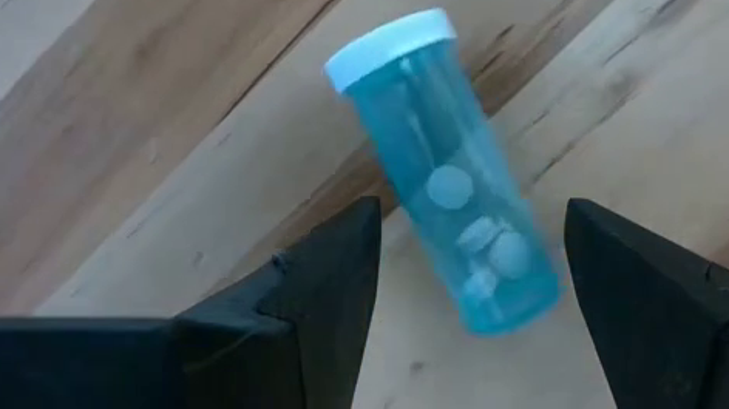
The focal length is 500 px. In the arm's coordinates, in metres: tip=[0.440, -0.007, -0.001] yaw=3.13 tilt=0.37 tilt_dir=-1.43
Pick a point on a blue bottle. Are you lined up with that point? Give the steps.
Blue bottle: at (448, 196)
Spot straight below the gripper: (483, 222)
Error right in the picture ~ -0.007 m
Error up in the picture ~ 0.006 m
Picture right, in the arm's axes = (cos(yaw), sin(yaw)) = (cos(3.13), sin(3.13)) = (-1.000, 0.012)
Picture up, in the arm's axes = (-sin(yaw), cos(yaw)) = (-0.012, -1.000)
Move = error right * picture right + error up * picture up = -0.007 * (-1.000, 0.012) + 0.006 * (-0.012, -1.000) = (0.007, -0.006) m
New position = tip + move = (0.440, -0.007) + (0.007, -0.006) = (0.447, -0.013) m
Length of the move = sqrt(0.007**2 + (-0.006)**2) = 0.009 m
Lined up (within 0.02 m)? 0.009 < 0.02, so yes
